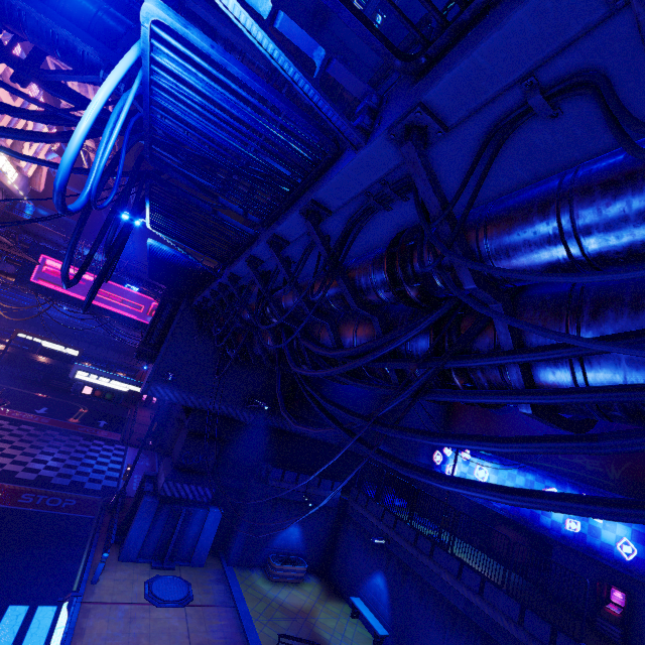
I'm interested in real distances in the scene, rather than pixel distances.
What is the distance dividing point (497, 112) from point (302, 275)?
206 inches

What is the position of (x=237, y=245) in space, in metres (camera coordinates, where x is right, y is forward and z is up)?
(-2.02, 7.63, 1.82)

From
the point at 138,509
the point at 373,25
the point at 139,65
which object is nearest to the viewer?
the point at 373,25

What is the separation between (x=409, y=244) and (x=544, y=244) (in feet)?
4.74

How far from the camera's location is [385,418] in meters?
22.2

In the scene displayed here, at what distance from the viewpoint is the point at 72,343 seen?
1929 inches

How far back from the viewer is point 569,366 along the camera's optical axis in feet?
9.82

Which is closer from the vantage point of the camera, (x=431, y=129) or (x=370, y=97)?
(x=431, y=129)

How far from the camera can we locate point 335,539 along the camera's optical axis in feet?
65.7

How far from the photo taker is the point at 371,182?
145 inches

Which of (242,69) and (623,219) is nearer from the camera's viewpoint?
(623,219)

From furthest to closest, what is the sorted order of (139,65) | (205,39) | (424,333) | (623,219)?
(139,65) > (424,333) > (205,39) > (623,219)

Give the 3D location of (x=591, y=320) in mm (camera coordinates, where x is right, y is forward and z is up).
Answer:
(2352, 2824, 13)

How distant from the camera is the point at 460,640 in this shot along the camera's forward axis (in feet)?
40.5

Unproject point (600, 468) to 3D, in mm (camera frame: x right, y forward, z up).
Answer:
(14125, 16406, -7408)

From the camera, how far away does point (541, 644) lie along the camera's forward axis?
10422 mm

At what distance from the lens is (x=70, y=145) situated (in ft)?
9.82

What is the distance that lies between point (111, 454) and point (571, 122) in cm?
3506

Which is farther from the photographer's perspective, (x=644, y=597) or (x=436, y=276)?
(x=644, y=597)

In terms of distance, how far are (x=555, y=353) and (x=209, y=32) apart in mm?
9314

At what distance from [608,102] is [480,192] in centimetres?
155

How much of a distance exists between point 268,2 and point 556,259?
3271mm

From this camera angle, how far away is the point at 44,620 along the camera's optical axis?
11.0 meters
